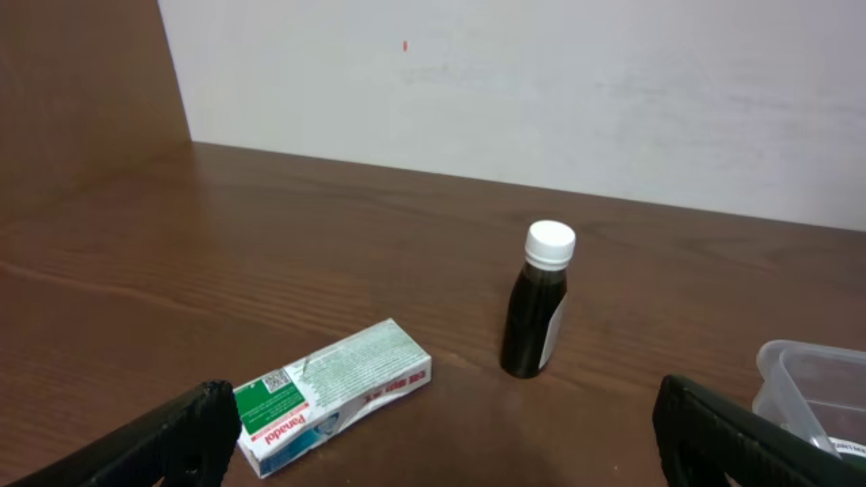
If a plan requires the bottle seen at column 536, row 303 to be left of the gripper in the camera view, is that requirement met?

no

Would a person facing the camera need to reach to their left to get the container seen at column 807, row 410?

yes

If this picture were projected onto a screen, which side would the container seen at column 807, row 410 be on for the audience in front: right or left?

right

